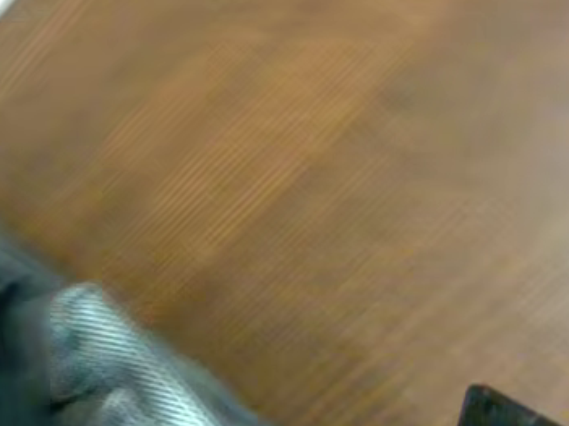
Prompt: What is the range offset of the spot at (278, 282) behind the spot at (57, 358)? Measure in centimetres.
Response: Around 5.7 cm

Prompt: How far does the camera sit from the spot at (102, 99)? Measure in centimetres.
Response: Around 21.7 cm

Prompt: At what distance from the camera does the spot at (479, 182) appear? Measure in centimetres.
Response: Around 20.7 cm

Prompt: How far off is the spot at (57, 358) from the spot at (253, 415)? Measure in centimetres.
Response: Around 7.6 cm

